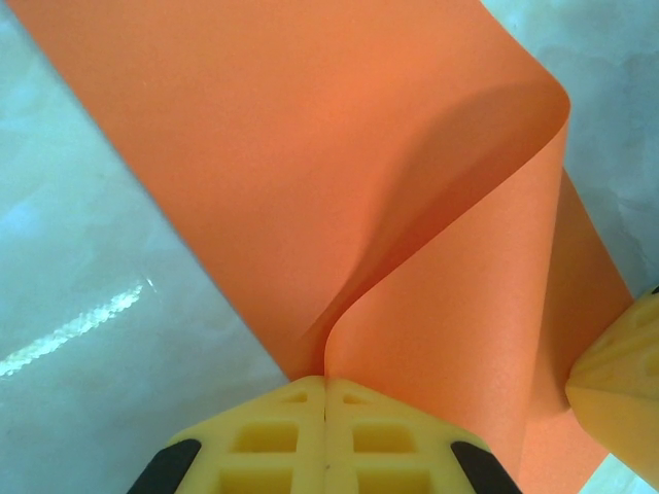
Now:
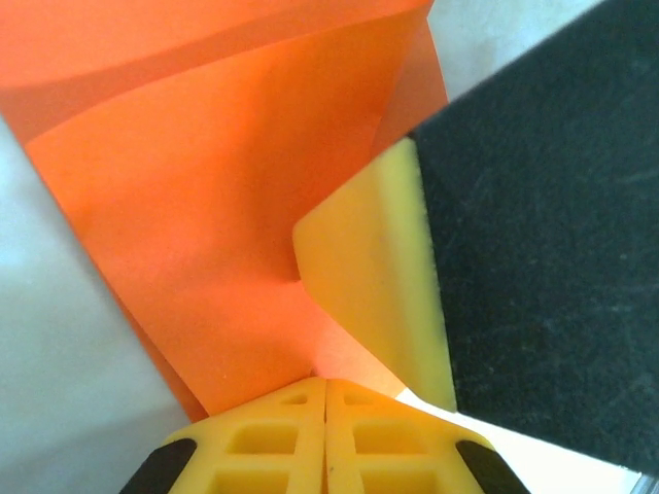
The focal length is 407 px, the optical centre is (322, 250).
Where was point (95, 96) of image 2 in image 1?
[329, 295]
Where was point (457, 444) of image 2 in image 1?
on the gripper
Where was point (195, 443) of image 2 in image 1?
on the gripper
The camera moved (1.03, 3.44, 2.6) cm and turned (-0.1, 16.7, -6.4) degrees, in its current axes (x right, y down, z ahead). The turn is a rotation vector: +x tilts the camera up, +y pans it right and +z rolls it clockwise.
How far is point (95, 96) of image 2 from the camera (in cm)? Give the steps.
Same point in image 1: (329, 295)
Lens distortion: small
Corrected for the turn = (329, 295) rotated by (0.1, -16.7, 6.4) degrees = (202, 290)
Disparity in y = 290 − 96 = 194 px
Pixels from centre = 290 − 250 = 40 px
Depth = (focal length × move down − pixels from centre × move ahead) ÷ disparity = (407 × 3.44 − 40 × 2.6) ÷ 194 = (1400.08 − 104) ÷ 194 = 1296.08 ÷ 194 = 6.7 cm
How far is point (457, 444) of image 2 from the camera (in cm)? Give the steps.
Same point in image 1: it moves with the camera, so can't triangulate
Estimated depth ≈ 6.3 cm
